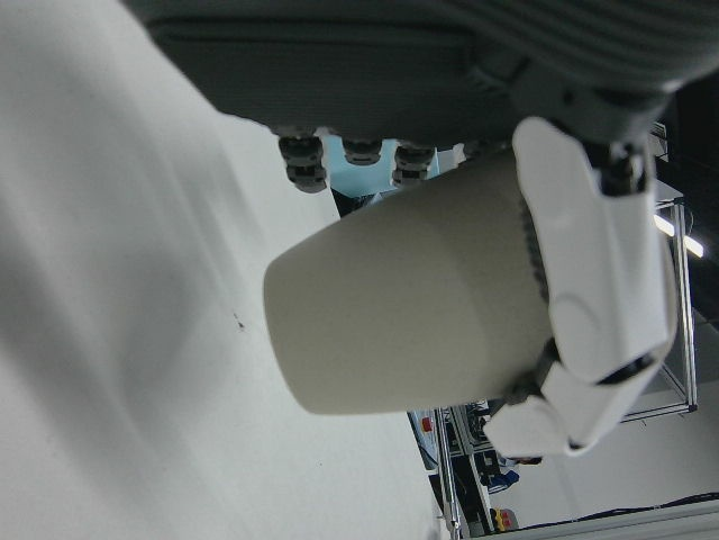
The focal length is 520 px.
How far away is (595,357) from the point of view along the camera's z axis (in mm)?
86

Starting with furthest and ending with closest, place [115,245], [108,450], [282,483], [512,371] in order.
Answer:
[282,483]
[115,245]
[108,450]
[512,371]

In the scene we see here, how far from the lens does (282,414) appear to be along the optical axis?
0.942 feet

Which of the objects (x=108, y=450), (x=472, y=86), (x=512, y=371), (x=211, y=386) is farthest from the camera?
(x=211, y=386)

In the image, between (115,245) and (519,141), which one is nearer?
(519,141)

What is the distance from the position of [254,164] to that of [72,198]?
0.180 meters

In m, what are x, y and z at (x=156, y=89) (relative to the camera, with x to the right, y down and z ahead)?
(-0.094, -0.082, 0.239)

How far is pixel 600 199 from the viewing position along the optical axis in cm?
7.4

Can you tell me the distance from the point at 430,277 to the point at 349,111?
0.043 m

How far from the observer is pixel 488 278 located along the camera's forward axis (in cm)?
11.0

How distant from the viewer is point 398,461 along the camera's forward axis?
541 millimetres

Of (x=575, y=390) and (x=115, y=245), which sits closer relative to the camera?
(x=575, y=390)

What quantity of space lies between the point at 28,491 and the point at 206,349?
10.1cm

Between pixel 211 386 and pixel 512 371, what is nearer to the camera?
pixel 512 371

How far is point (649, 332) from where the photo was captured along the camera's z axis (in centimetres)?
8.4

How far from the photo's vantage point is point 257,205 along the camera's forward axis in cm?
32.7

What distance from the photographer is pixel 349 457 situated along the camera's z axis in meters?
0.387

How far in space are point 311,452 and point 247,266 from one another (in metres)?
0.120

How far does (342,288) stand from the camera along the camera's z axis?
0.407ft

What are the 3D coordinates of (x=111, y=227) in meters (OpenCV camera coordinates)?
(-0.088, -0.014, 0.183)

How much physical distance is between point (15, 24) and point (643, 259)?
0.187 metres

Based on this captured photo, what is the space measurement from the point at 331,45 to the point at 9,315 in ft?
0.377

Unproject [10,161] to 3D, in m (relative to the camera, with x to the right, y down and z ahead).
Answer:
(-0.099, -0.030, 0.147)
